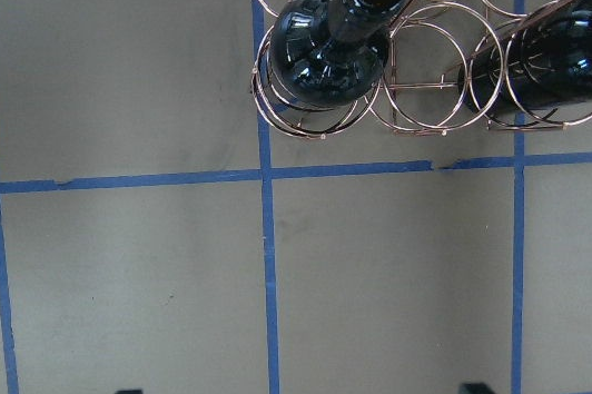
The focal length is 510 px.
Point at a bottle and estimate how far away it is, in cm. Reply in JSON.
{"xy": [329, 35], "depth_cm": 26.6}
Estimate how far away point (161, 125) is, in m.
0.46
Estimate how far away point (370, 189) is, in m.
0.48
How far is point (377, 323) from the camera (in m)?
0.49
